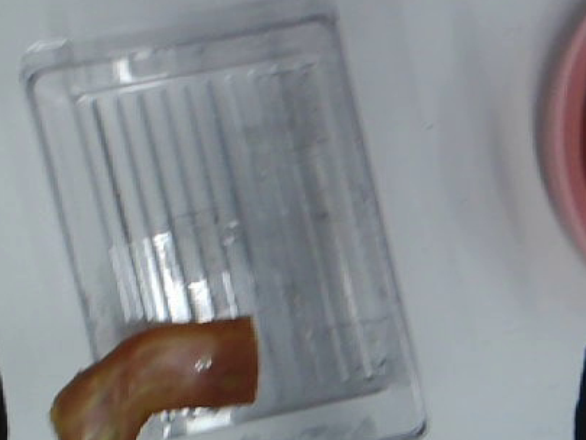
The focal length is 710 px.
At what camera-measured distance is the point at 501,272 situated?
35.6cm

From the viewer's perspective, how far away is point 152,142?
1.133 feet

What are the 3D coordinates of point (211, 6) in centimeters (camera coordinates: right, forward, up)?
(-3.9, 34.6, 10.4)

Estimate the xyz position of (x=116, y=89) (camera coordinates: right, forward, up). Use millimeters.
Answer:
(-85, 344, 63)

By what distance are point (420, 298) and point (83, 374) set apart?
16.3 centimetres

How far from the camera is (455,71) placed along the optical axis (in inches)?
13.87

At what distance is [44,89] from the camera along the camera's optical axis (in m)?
0.342

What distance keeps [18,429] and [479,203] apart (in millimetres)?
249

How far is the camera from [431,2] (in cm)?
35.1

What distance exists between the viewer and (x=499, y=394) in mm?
357

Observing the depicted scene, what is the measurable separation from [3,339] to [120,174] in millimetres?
96

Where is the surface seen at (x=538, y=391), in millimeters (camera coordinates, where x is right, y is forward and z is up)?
(122, 358, -85)

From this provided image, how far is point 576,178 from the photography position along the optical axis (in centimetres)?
34.2

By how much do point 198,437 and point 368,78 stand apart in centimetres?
19.4

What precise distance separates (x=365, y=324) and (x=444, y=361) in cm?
4.4

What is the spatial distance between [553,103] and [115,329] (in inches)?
9.23

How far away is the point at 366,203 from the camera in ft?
1.150

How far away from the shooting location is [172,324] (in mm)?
345
